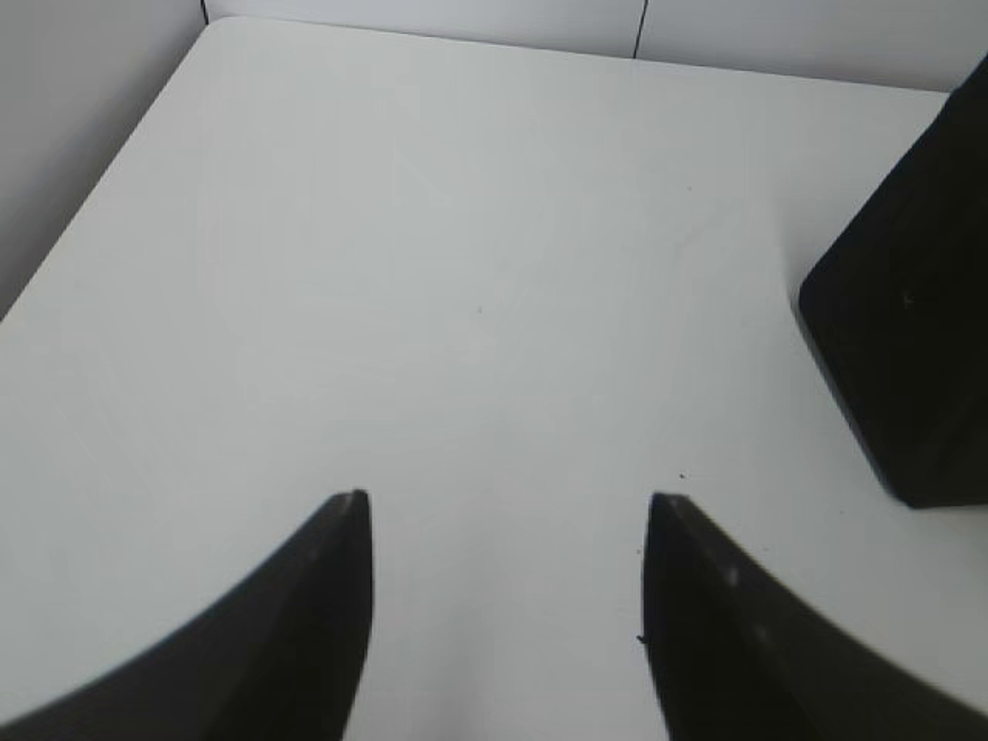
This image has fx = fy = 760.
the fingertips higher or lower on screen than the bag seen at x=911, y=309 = lower
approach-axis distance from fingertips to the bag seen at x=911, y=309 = 26.4 cm
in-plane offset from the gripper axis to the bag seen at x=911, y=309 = 20.3 cm right, then 4.4 cm down
